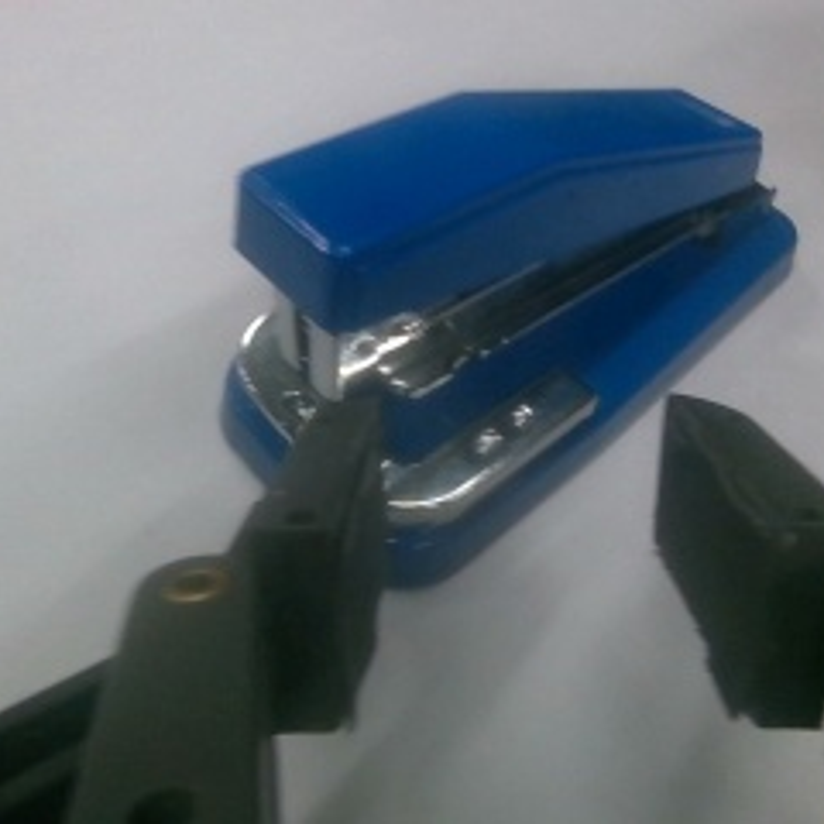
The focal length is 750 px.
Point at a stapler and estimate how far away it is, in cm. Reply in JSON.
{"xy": [513, 245], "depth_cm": 11.0}
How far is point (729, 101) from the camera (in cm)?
23.0
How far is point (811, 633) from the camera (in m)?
0.072
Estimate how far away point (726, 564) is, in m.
0.080
